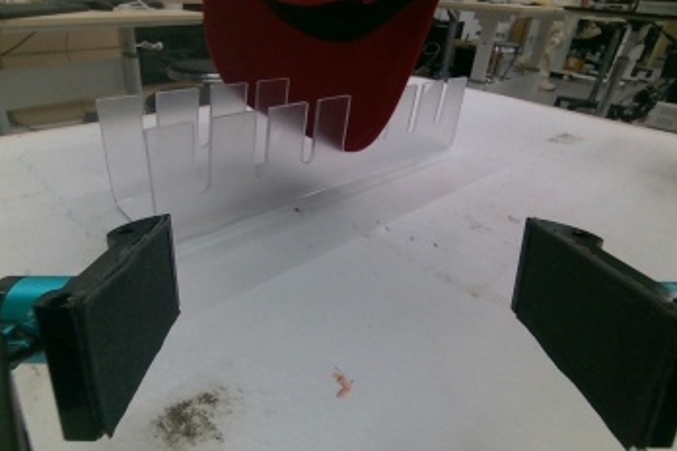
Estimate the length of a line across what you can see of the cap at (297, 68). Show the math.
True span ≈ 13.4 cm
Opposite edges: (216, 68), (413, 68)
Span in the image = 413 − 216 = 197 px
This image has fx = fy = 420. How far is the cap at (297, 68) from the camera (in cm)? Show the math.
Depth = focal length × true span ÷ span in the image = 420 × 13.4 ÷ 197 = 28.6 cm
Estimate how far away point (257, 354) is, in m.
0.17
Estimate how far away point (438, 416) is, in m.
0.15
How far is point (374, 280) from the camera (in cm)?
22.0
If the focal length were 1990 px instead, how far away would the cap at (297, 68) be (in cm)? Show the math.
Depth = focal length × true span ÷ span in the image = 1990 × 13.4 ÷ 197 = 135.4 cm
